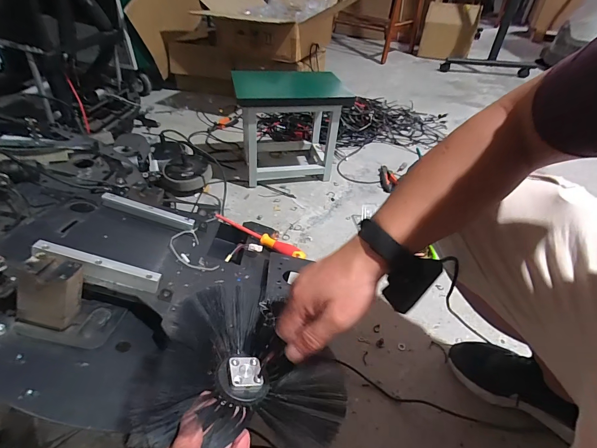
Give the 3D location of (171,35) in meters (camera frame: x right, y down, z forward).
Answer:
(-0.592, -0.881, 1.538)

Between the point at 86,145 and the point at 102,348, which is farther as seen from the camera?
the point at 86,145

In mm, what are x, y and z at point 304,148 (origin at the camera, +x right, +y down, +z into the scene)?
(23, -283, 1241)

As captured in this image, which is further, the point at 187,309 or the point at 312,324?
the point at 187,309

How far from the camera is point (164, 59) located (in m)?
1.604

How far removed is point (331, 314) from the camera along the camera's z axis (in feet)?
1.049

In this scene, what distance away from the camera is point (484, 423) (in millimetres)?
579

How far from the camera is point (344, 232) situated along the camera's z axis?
0.964 metres

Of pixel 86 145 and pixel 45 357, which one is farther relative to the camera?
pixel 86 145

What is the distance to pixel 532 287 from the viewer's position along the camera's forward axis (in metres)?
0.378

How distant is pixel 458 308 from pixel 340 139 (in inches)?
32.50

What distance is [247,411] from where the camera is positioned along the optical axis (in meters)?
0.343

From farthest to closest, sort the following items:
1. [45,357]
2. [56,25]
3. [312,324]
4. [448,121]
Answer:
[448,121] > [56,25] > [45,357] > [312,324]

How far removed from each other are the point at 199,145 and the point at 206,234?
27.79 inches

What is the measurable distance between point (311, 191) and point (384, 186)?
10.07 inches

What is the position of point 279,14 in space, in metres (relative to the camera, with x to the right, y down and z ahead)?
(-0.089, -0.975, 1.531)

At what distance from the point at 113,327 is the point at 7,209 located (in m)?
0.444

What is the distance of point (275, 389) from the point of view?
37.5 centimetres

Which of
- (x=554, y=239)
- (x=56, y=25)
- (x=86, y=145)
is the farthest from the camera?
(x=56, y=25)

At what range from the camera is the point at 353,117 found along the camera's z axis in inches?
54.68

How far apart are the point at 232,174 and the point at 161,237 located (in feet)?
1.731

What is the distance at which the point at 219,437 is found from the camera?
31.1 centimetres

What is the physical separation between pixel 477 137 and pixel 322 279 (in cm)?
22.0
